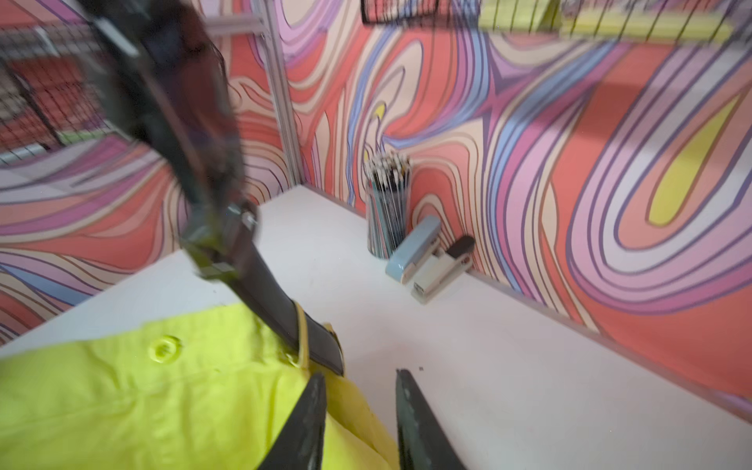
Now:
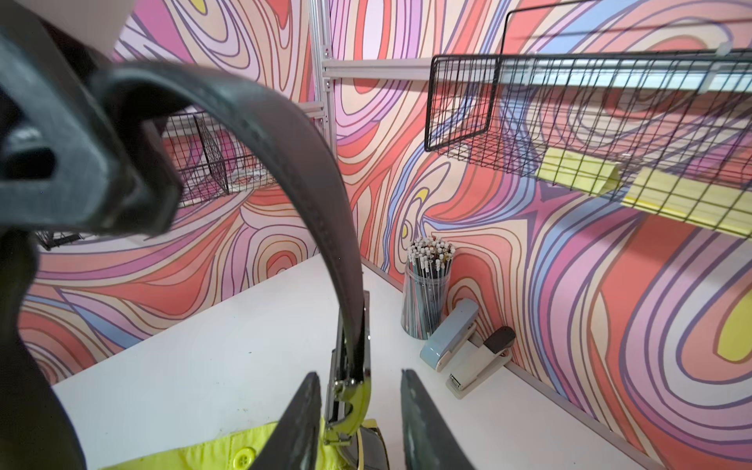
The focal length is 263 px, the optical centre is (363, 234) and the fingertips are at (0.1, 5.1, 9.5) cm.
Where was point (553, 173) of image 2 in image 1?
[496, 12]
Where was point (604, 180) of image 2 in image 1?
[544, 7]
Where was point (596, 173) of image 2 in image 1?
[534, 2]
